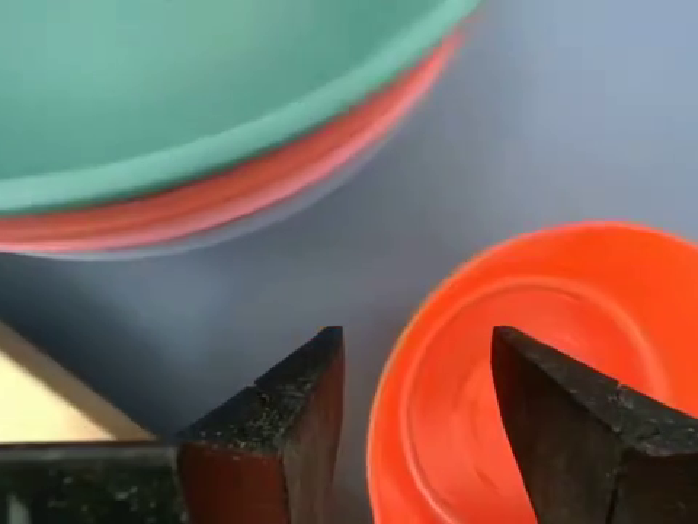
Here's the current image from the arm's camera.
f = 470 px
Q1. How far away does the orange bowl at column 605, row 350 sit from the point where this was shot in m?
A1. 0.131 metres

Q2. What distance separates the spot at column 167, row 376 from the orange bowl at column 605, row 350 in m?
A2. 0.139 metres

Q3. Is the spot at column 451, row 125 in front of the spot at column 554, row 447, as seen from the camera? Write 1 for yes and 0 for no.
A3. 0

